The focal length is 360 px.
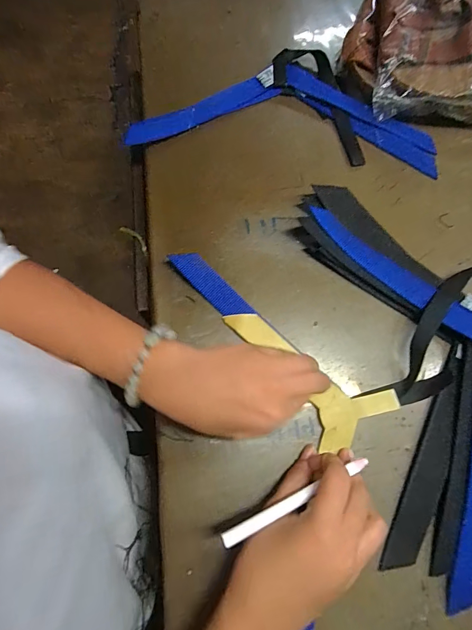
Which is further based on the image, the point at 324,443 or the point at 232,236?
the point at 232,236

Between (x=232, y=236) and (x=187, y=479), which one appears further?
(x=232, y=236)

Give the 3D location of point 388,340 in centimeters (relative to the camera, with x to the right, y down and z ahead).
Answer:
(15.2, 2.2, 35.9)

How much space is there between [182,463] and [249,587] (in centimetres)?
10.1

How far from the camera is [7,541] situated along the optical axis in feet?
0.595

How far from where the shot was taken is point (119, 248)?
44.9cm

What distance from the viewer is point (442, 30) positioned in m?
0.377

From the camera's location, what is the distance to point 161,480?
0.323 m

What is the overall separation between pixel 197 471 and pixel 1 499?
170mm

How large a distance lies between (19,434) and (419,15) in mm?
563

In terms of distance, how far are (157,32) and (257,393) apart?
21.22 inches

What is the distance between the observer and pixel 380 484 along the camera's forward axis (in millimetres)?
326

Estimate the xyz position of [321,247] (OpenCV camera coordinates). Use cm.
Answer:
(9.0, -7.5, 36.7)

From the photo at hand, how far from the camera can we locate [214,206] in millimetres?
380

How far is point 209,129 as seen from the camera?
0.402 meters

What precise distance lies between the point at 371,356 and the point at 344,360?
0.028m

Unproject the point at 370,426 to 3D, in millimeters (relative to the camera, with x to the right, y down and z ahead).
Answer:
(123, 97, 339)

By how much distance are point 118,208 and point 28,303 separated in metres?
0.183

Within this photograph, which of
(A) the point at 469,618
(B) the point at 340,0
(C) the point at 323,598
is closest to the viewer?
(C) the point at 323,598

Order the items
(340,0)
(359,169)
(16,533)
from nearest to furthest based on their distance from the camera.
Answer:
1. (16,533)
2. (359,169)
3. (340,0)

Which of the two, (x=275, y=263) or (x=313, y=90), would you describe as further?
(x=313, y=90)

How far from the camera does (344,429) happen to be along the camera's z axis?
33.0 centimetres

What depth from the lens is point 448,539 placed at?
314mm
